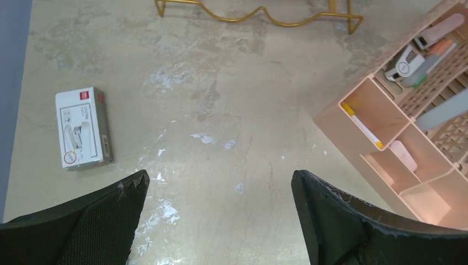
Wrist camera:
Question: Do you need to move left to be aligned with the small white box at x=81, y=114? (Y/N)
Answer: Y.

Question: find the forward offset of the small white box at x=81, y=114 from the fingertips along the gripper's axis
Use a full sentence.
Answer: The along-axis distance from the fingertips to the small white box at x=81, y=114 works out to 0.163 meters.

